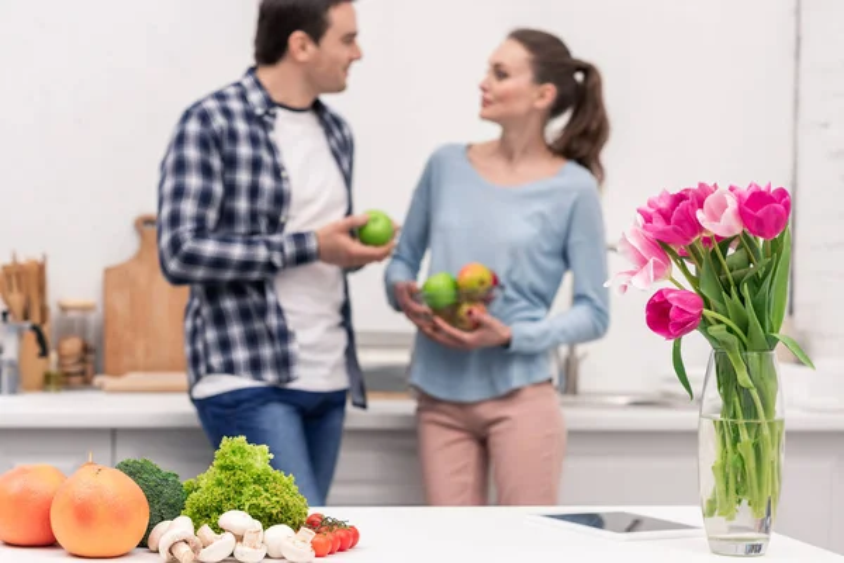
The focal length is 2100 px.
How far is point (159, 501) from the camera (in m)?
3.05
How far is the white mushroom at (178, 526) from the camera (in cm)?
296.0
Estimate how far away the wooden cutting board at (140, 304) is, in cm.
492.5
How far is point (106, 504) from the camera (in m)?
2.94
